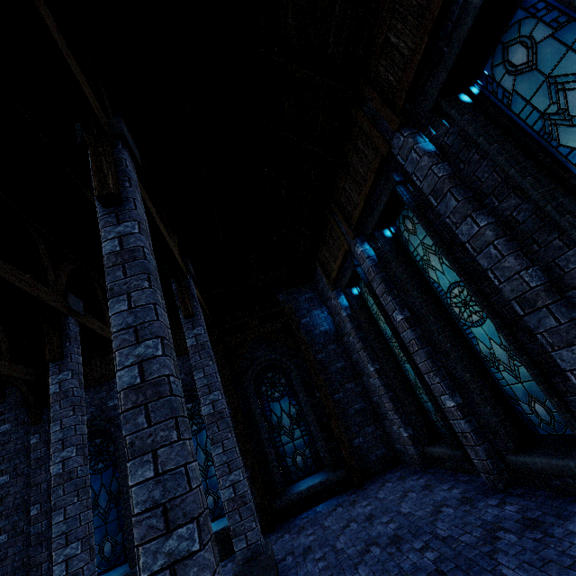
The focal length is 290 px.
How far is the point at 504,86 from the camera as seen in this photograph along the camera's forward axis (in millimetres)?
3557

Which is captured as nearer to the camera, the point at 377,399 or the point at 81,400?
the point at 81,400

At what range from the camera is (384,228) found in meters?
6.67

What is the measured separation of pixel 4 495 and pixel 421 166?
13.7 m

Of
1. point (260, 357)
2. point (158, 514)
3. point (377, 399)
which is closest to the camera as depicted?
point (158, 514)

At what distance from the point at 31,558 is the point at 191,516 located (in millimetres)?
9928

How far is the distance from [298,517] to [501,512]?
5.91 metres

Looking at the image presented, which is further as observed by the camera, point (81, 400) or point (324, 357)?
point (324, 357)

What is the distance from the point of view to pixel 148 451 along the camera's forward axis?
2527mm

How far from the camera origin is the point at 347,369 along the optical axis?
10555 millimetres

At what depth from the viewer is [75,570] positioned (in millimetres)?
5074

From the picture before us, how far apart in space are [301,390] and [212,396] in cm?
421

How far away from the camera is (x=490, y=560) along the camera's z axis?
3.60m

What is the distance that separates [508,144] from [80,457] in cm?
911

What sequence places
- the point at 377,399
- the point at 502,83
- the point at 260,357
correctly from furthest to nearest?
the point at 260,357, the point at 377,399, the point at 502,83

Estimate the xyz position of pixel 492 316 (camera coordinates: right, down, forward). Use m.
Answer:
(3.10, 0.43, 4.36)

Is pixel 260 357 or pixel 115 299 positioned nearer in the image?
pixel 115 299

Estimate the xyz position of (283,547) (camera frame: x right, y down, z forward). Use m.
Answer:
(-0.12, 6.04, 6.70)

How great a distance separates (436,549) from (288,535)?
448cm

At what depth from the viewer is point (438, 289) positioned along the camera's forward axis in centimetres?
577

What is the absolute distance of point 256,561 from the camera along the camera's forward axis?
517 cm

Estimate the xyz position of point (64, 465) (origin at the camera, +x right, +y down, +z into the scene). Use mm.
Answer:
(-4480, 3561, 5770)

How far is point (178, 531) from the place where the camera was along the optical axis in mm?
2279
